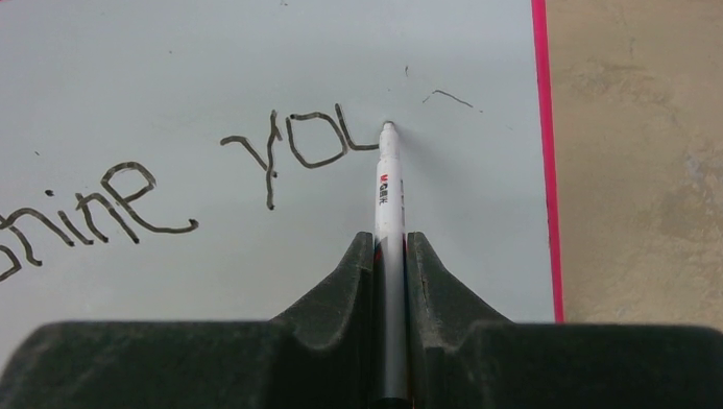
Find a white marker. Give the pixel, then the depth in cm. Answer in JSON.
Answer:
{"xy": [389, 187], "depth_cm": 15.6}

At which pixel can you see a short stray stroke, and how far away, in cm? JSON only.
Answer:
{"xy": [457, 99], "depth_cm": 19.2}

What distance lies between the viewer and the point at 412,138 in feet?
0.655

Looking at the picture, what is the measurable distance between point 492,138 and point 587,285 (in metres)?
0.204

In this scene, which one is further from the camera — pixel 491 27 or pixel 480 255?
pixel 480 255

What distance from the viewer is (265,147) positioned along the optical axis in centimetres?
19.7

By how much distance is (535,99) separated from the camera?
195 millimetres

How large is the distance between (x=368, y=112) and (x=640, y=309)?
278 mm

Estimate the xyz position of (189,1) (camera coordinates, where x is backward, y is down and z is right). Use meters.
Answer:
(-0.166, -0.073, -0.062)

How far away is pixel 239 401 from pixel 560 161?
391 millimetres

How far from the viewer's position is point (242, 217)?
213 mm

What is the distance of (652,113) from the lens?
37.6cm

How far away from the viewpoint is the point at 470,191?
0.216 meters

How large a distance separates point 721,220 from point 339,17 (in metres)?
0.352

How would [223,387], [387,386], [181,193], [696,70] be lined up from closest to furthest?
[223,387]
[387,386]
[181,193]
[696,70]

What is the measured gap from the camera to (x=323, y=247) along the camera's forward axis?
226 mm

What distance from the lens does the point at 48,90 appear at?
0.584 ft

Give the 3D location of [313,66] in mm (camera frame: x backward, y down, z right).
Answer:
(-181, -55, -19)

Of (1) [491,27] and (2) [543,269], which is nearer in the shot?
(1) [491,27]
